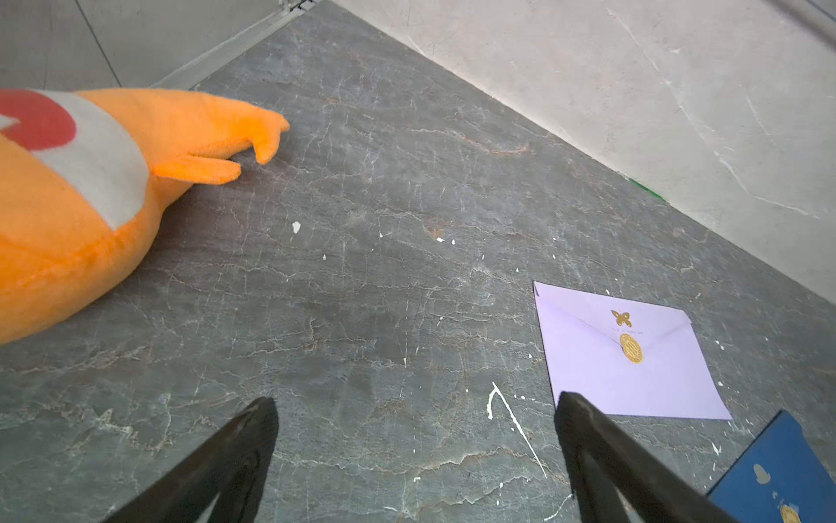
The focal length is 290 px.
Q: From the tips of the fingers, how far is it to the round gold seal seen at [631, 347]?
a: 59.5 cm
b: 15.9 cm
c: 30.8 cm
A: c
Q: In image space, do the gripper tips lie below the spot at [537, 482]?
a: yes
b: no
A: b
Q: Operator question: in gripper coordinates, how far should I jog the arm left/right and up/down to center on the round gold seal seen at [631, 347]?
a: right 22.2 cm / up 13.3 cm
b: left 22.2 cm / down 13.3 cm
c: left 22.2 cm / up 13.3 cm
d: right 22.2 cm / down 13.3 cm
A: d
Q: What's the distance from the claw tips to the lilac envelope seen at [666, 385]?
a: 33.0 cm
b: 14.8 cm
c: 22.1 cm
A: a
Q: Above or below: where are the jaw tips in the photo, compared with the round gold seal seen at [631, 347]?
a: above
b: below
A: b
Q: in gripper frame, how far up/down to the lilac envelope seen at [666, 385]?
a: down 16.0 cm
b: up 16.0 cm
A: a
